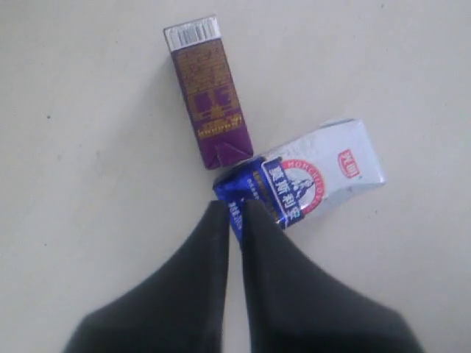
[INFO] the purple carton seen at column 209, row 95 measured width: 3.0 cm.
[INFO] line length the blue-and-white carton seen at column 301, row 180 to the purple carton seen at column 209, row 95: 7.5 cm.
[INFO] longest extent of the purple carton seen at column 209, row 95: 8.6 cm.
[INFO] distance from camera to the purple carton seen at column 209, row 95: 21.2 cm.
